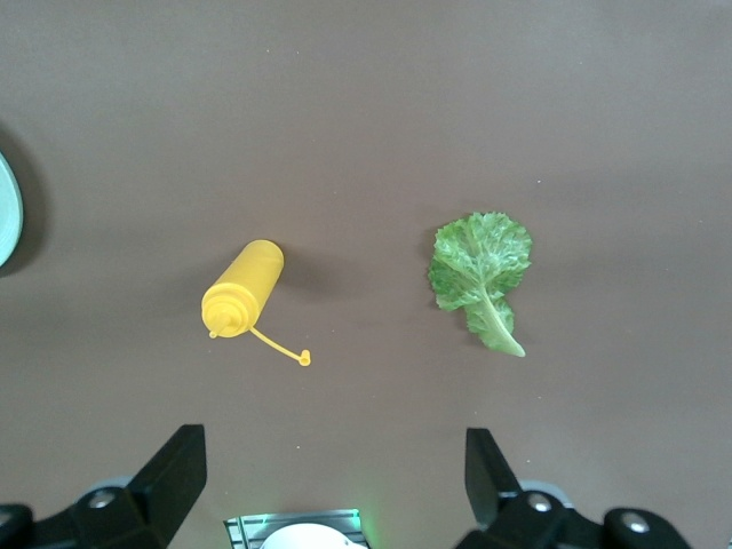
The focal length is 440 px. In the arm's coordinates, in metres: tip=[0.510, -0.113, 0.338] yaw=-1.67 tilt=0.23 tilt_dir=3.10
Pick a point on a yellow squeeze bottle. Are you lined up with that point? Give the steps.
Yellow squeeze bottle: pixel (232, 303)
Where the gripper would land: (351, 225)
Offset right in the image: about -0.094 m
Offset up in the image: about -0.027 m
Image right, in the arm's axes = (cos(yaw), sin(yaw)) = (cos(-1.67), sin(-1.67)) = (-0.099, -0.995)
Image up, in the arm's axes = (-sin(yaw), cos(yaw)) = (0.995, -0.099)
Move = offset right * image right + offset up * image up = -0.094 * (-0.099, -0.995) + (-0.027) * (0.995, -0.099) = (-0.018, 0.096) m
Target = tip + move = (0.510, -0.113) + (-0.018, 0.096) = (0.492, -0.017) m
Distance to move = sqrt((-0.018)^2 + 0.096^2) = 0.098 m
Lined up (within 0.02 m)? 0.098 >= 0.02, so no
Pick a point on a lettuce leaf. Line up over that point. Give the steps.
Lettuce leaf: pixel (478, 263)
Where the gripper would land: (351, 225)
Offset right in the image: about 0.139 m
Offset up in the image: about -0.039 m
Image right, in the arm's axes = (cos(yaw), sin(yaw)) = (cos(-1.67), sin(-1.67)) = (-0.099, -0.995)
Image up, in the arm's axes = (-sin(yaw), cos(yaw)) = (0.995, -0.099)
Move = offset right * image right + offset up * image up = 0.139 * (-0.099, -0.995) + (-0.039) * (0.995, -0.099) = (-0.053, -0.134) m
Target = tip + move = (0.510, -0.113) + (-0.053, -0.134) = (0.457, -0.247) m
Distance to move = sqrt((-0.053)^2 + (-0.134)^2) = 0.144 m
Lined up before moving (within 0.02 m)? 0.144 >= 0.02, so no
